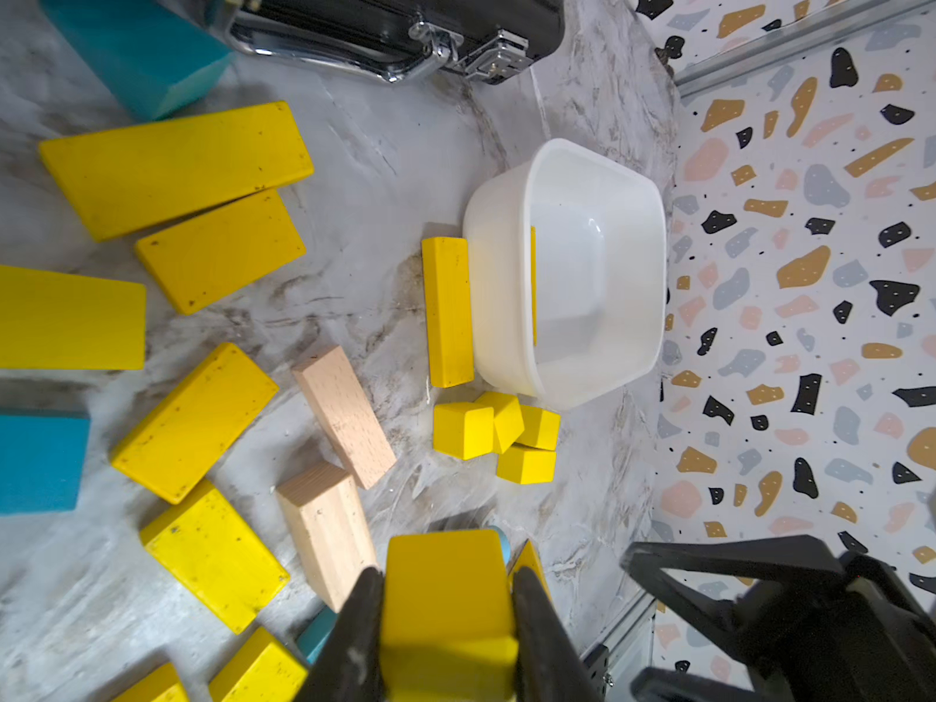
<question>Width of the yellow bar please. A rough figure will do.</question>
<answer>0.03 m</answer>
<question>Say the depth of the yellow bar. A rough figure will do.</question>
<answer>0.25 m</answer>
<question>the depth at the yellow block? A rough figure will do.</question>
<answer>0.08 m</answer>
